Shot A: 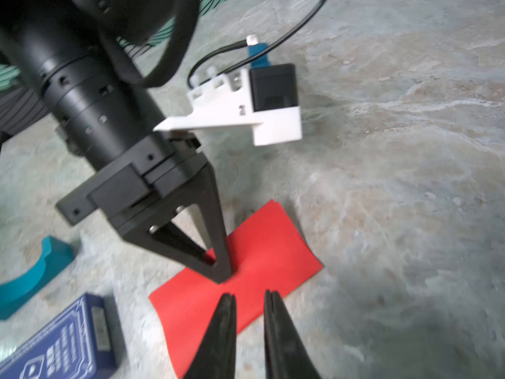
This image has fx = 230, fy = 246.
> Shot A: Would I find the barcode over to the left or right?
left
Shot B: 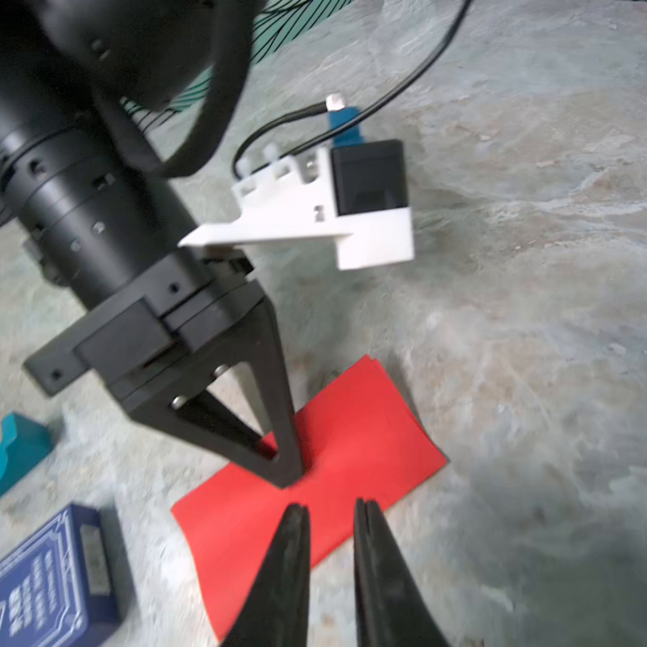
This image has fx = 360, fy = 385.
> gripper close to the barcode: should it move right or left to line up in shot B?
left
